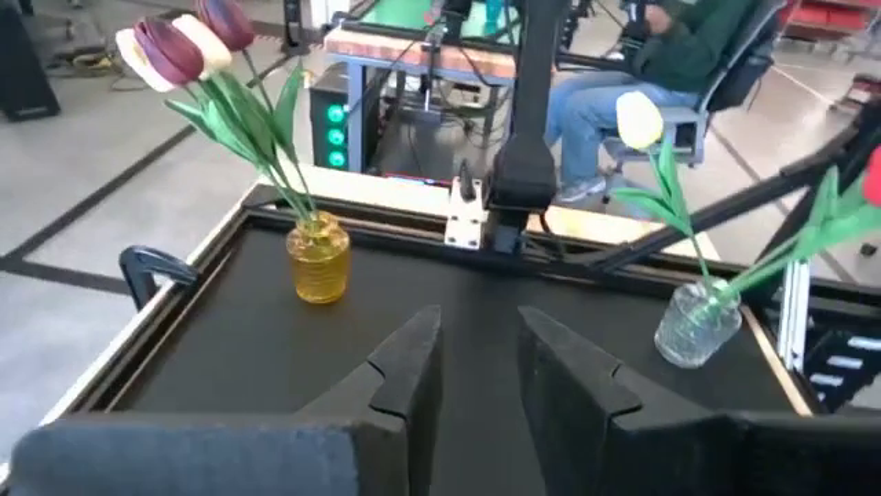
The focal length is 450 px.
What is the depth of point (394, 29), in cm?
156.9
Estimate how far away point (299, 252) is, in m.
0.498
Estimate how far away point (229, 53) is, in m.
0.343
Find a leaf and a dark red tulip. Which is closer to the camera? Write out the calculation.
Leaf: pixel (638, 197), depth: about 40.0 cm
Dark red tulip: pixel (172, 53), depth: about 30.2 cm
Depths: 30.2 < 40.0
Answer: dark red tulip
